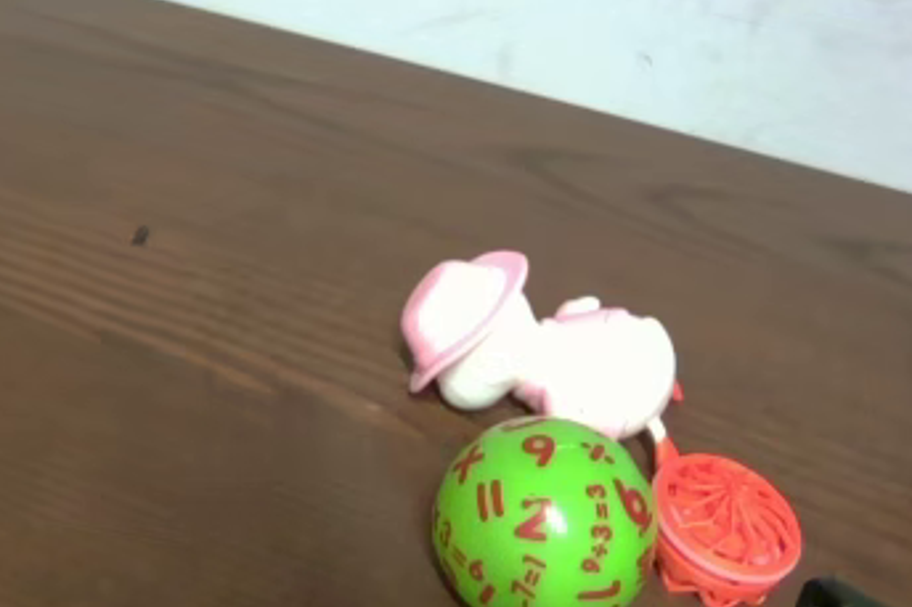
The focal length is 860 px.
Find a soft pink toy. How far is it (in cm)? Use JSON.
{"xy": [581, 364], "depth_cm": 32.3}
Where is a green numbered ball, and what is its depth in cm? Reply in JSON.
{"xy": [547, 502], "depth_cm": 23.5}
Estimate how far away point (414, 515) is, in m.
0.30
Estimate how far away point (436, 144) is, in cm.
51.8
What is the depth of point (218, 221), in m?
0.42
